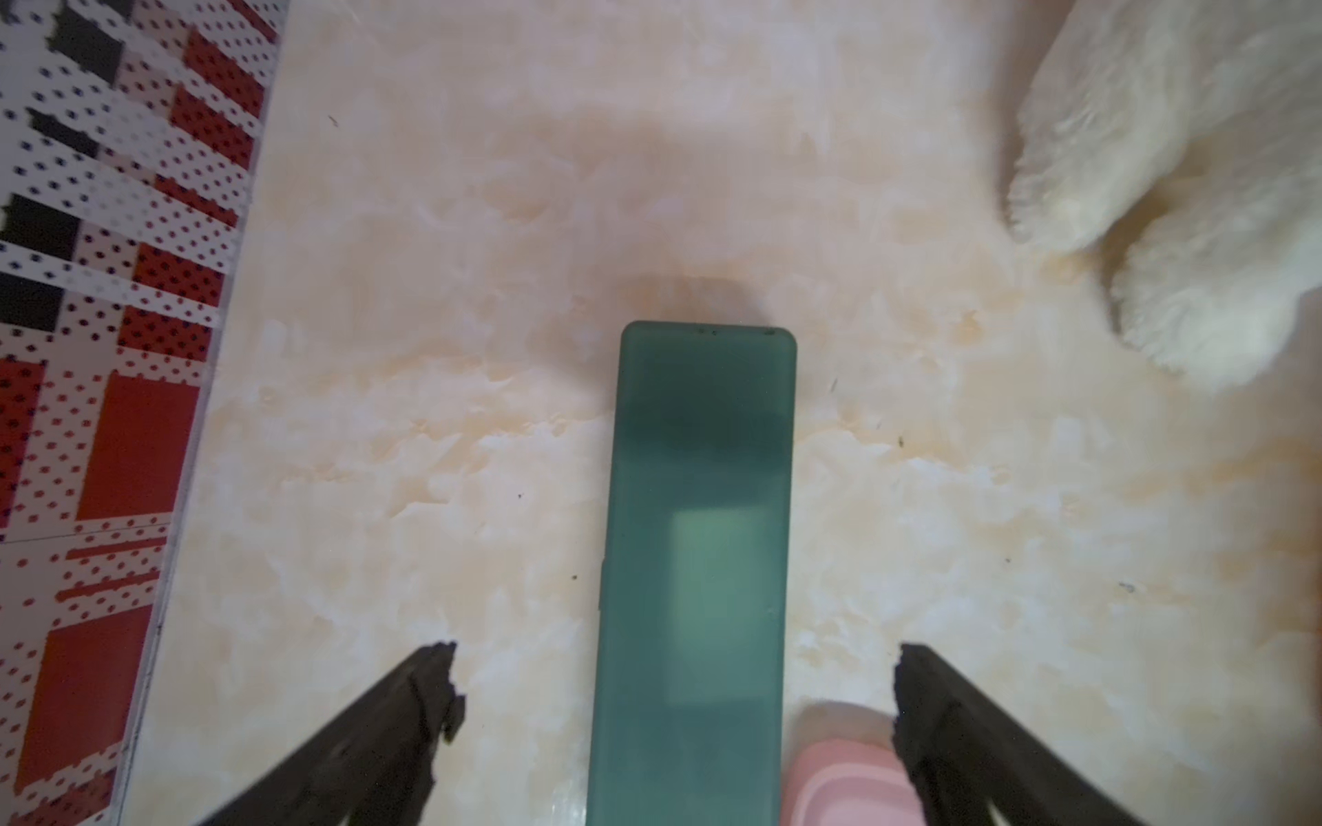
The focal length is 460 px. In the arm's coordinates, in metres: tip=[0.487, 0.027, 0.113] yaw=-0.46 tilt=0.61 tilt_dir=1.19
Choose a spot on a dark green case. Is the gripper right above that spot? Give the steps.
Dark green case: pixel (697, 501)
Where the gripper would land: (681, 583)
Offset right in the picture ≈ 0.006 m
Offset up in the picture ≈ 0.028 m
Picture right, in the arm's axes = (cos(yaw), sin(yaw)) = (cos(-0.46), sin(-0.46)) = (0.896, -0.444)
Picture up, in the arm's axes = (-sin(yaw), cos(yaw)) = (0.444, 0.896)
Move = offset right · picture right + offset up · picture up = 0.006 · (0.896, -0.444) + 0.028 · (0.444, 0.896) = (0.018, 0.022) m
Target = tip + move = (0.487, 0.027) + (0.018, 0.022) = (0.505, 0.049) m
Length of the move = √(0.018² + 0.022²) = 0.028 m
Lined up (within 0.02 m)? 0.028 ≥ 0.02, so no
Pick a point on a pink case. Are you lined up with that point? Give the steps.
Pink case: pixel (844, 780)
Where the gripper would land: (681, 583)
Offset right in the picture ≈ 0.057 m
Offset up in the picture ≈ -0.066 m
Picture right, in the arm's axes = (cos(yaw), sin(yaw)) = (cos(-0.46), sin(-0.46)) = (0.896, -0.444)
Picture up, in the arm's axes = (-sin(yaw), cos(yaw)) = (0.444, 0.896)
Move = offset right · picture right + offset up · picture up = 0.057 · (0.896, -0.444) + (-0.066) · (0.444, 0.896) = (0.022, -0.084) m
Target = tip + move = (0.487, 0.027) + (0.022, -0.084) = (0.509, -0.057) m
Length of the move = √(0.022² + (-0.084)²) = 0.087 m
Lined up (within 0.02 m)? 0.087 ≥ 0.02, so no
